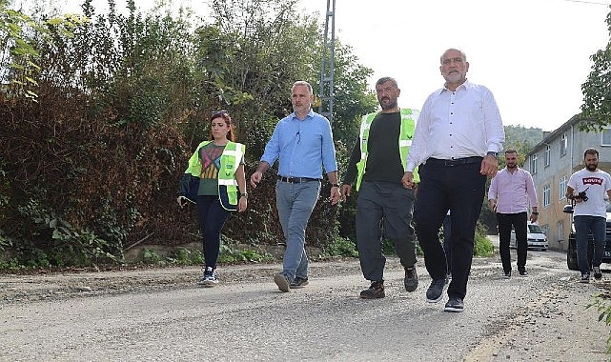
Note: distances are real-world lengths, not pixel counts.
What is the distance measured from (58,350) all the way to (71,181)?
24.2 feet

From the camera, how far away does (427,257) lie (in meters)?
7.25

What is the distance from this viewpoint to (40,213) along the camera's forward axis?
37.2 feet

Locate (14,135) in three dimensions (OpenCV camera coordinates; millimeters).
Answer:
(-3770, -587, 11008)

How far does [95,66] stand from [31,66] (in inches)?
68.5

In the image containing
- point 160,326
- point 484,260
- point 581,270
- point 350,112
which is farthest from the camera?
point 350,112

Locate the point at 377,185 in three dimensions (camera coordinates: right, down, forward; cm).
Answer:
(68, 4, 794)

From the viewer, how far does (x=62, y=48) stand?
12.0 meters

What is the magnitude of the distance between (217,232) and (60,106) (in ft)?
12.1

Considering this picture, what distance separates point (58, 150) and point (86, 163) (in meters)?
0.46

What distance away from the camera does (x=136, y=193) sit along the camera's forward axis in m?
12.7

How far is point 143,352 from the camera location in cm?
447

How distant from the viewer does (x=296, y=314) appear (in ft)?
20.3

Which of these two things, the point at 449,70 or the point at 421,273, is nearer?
the point at 449,70

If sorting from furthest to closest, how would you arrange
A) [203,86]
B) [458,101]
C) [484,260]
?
[484,260] > [203,86] > [458,101]

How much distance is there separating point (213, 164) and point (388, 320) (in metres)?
3.72

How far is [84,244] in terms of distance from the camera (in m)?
11.8

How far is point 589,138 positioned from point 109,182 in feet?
163

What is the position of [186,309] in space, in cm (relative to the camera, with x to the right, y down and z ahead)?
(-90, 97, 643)

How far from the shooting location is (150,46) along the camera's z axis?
13.8 m

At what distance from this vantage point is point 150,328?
5363mm

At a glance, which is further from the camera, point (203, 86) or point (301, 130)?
point (203, 86)

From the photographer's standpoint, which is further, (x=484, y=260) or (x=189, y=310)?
(x=484, y=260)
